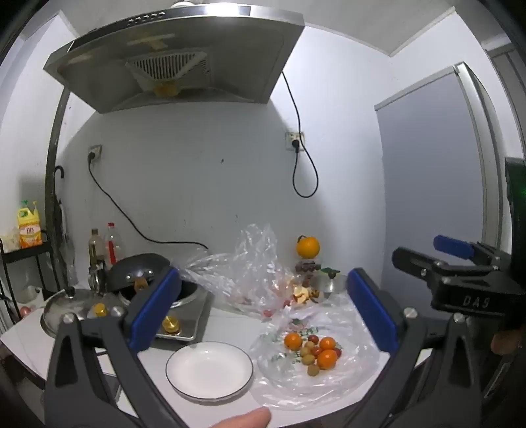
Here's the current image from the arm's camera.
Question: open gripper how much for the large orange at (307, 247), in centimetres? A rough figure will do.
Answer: 10 centimetres

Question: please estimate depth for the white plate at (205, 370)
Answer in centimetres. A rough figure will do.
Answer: 31 centimetres

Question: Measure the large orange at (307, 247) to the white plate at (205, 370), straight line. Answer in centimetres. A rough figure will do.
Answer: 59 centimetres

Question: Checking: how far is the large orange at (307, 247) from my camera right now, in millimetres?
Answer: 783 millimetres

